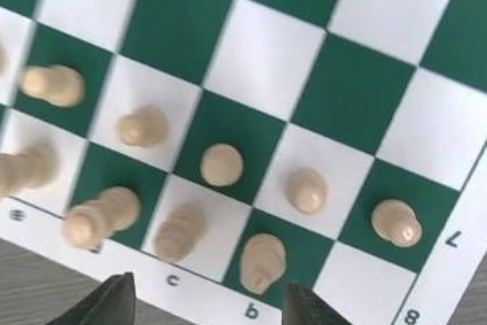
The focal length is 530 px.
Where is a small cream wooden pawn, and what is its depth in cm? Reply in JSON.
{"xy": [93, 223], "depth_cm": 17.9}
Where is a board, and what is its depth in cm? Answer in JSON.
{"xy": [403, 53], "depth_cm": 19.7}
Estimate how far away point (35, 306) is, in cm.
24.1
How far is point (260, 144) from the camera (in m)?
0.211
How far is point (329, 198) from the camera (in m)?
0.212
